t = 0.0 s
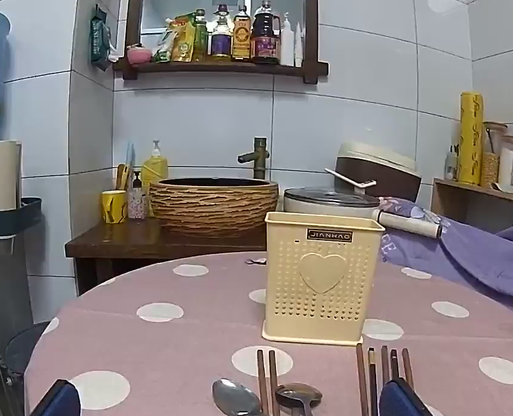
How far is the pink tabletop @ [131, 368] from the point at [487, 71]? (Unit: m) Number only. 1.658
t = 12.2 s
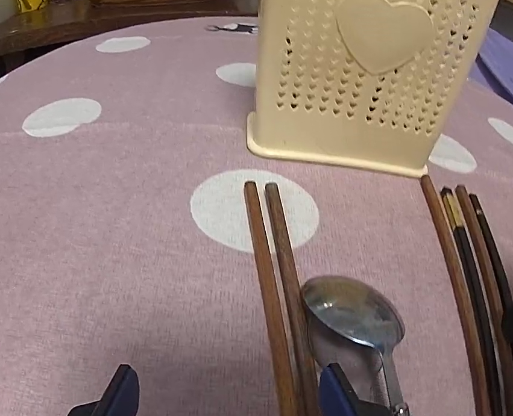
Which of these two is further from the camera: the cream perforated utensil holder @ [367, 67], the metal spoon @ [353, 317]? cream perforated utensil holder
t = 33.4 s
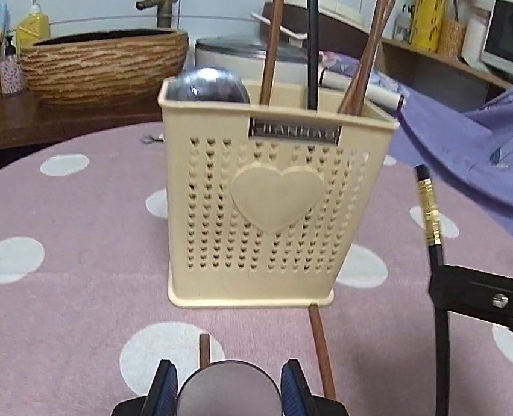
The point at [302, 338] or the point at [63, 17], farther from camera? point at [63, 17]
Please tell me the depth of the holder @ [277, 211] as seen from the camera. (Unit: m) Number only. 0.234
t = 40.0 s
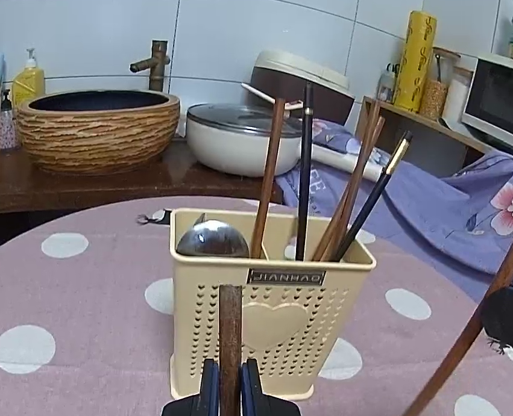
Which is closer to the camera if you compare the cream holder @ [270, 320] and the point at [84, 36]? cream holder @ [270, 320]
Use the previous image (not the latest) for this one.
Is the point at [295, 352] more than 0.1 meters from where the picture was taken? Yes
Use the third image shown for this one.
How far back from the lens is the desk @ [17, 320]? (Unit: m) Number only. 0.230
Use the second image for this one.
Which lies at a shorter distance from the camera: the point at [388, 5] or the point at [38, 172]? point at [388, 5]
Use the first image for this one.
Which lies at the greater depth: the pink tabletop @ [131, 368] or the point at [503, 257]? point at [503, 257]
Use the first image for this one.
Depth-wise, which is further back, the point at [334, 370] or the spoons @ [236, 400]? point at [334, 370]
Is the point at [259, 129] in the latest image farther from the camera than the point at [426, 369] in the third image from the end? Yes
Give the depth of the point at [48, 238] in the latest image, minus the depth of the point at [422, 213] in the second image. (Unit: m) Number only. 0.261
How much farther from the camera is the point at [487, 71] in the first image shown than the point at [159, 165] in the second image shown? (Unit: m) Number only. 1.062
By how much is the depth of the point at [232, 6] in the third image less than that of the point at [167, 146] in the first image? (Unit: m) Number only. 0.322
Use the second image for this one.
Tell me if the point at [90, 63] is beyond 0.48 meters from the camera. No
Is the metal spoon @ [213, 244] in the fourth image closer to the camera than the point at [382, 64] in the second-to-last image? Yes
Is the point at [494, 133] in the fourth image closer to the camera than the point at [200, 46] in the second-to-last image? No
